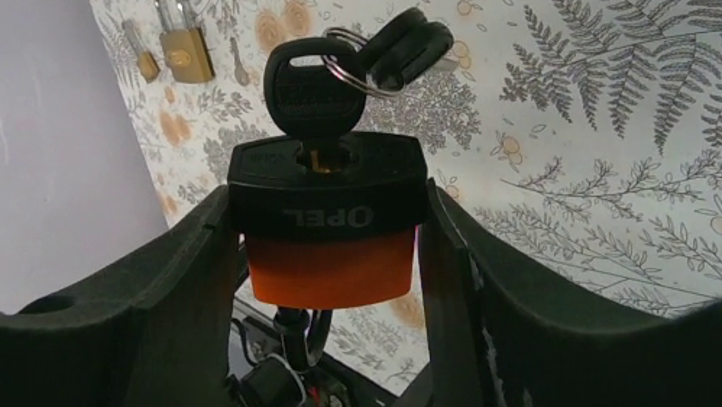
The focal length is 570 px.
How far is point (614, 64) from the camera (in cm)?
25.4
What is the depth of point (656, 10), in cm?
23.4
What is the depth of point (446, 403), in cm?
10.5
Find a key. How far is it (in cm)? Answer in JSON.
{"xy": [313, 107], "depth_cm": 13.4}
